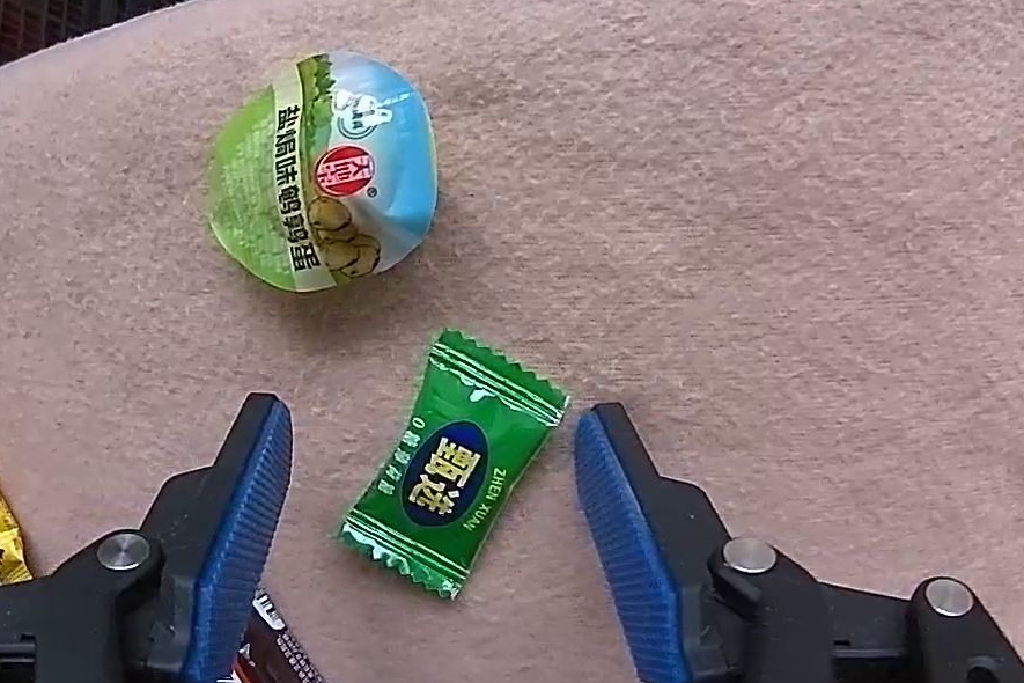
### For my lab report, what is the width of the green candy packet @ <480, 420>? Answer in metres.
0.021 m.

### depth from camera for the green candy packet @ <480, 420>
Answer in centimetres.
12.0 cm.

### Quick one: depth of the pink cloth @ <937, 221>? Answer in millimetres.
100 mm.

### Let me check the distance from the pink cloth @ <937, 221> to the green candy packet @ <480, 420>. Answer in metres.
0.088 m.

